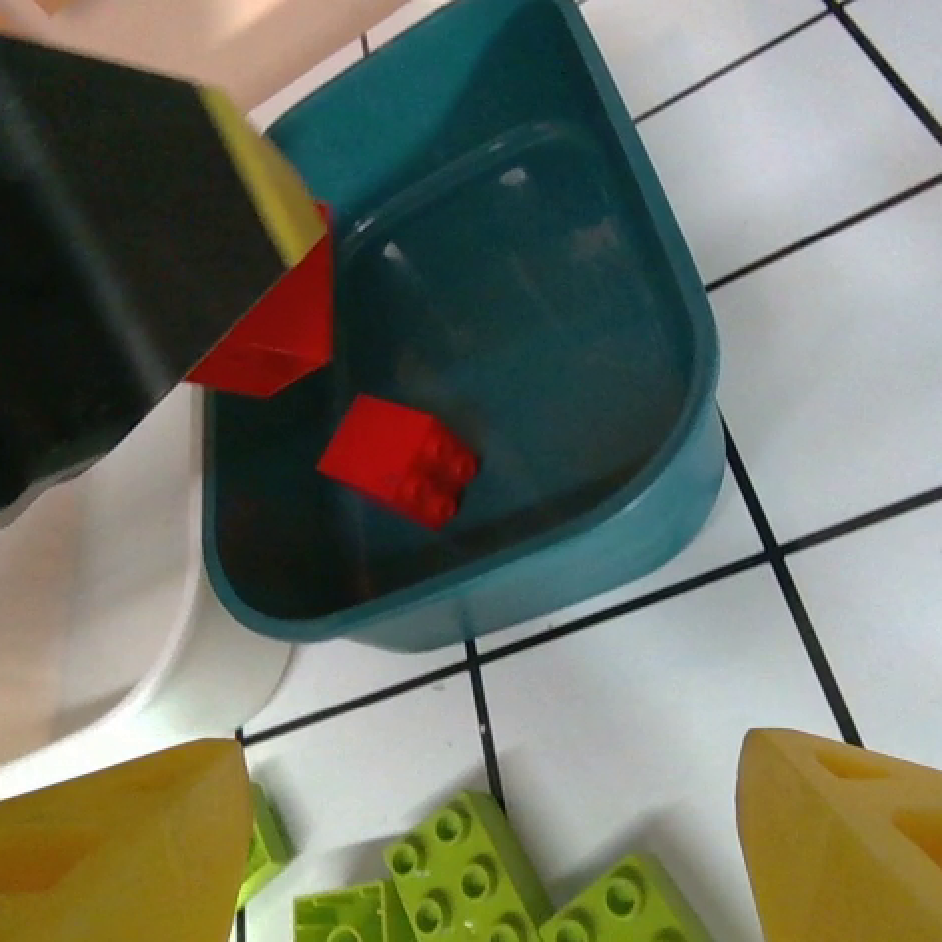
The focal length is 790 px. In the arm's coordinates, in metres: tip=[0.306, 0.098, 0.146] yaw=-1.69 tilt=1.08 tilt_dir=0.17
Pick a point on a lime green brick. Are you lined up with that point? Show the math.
Lime green brick: at (470, 889)
Going straight down, the gripper lands at: (750, 867)
Gap right in the picture ≈ -0.068 m
Gap up in the picture ≈ -0.003 m
Picture right, in the arm's axes = (cos(yaw), sin(yaw)) = (cos(-1.69), sin(-1.69)) = (-0.119, -0.993)
Picture up, in the arm's axes = (-sin(yaw), cos(yaw)) = (0.993, -0.119)
Move = gap right × picture right + gap up × picture up = -0.068 × (-0.119, -0.993) + (-0.003) × (0.993, -0.119) = (0.005, 0.068) m
New position = tip + move = (0.306, 0.098) + (0.005, 0.068) = (0.311, 0.166) m
Distance to move = √(0.005² + 0.068²) = 0.068 m
Lined up (within 0.02 m)? 0.068 ≥ 0.02, so no
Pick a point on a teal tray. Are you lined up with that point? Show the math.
Teal tray: at (519, 294)
Going straight down, the gripper lands at: (750, 867)
Gap right in the picture ≈ -0.048 m
Gap up in the picture ≈ 0.207 m
Picture right, in the arm's axes = (cos(yaw), sin(yaw)) = (cos(-1.69), sin(-1.69)) = (-0.119, -0.993)
Picture up, in the arm's axes = (-sin(yaw), cos(yaw)) = (0.993, -0.119)
Move = gap right × picture right + gap up × picture up = -0.048 × (-0.119, -0.993) + 0.207 × (0.993, -0.119) = (0.211, 0.023) m
New position = tip + move = (0.306, 0.098) + (0.211, 0.023) = (0.517, 0.121) m
Distance to move = √(0.211² + 0.023²) = 0.212 m
Lined up (within 0.02 m)? 0.212 ≥ 0.02, so no
